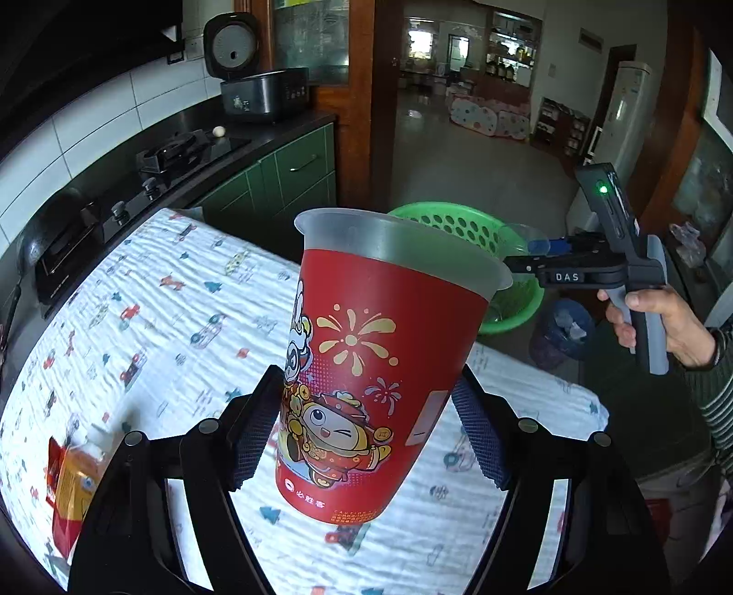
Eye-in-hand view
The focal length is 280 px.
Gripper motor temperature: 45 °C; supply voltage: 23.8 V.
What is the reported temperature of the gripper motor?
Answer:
45 °C
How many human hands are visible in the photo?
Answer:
One
What's the camera's distance to the red printed plastic cup at pixel x=362, y=365?
Answer:
0.080 m.
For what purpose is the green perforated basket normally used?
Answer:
It is normally used for washing and draining food.
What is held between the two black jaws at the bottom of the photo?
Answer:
A red printed plastic cup
